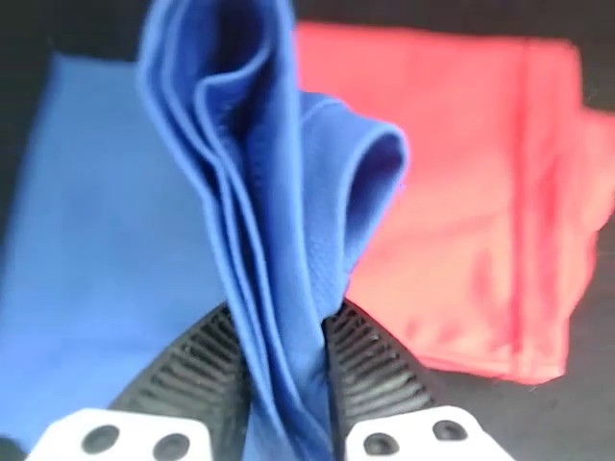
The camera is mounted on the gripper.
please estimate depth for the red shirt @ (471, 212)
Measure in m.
0.213
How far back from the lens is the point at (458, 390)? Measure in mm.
207
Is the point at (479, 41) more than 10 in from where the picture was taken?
no
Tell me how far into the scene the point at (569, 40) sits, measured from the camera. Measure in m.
0.217
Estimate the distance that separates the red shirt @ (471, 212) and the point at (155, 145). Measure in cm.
15.7
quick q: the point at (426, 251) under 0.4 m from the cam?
yes
